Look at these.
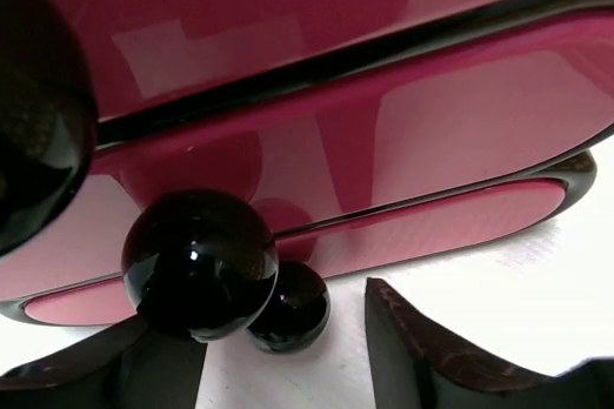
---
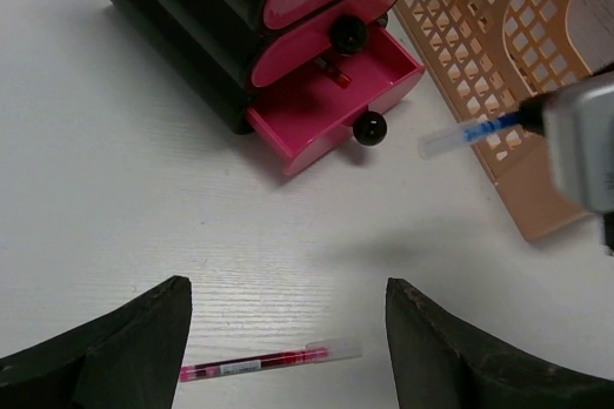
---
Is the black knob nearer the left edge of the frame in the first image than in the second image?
yes
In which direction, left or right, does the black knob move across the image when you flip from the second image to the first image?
left
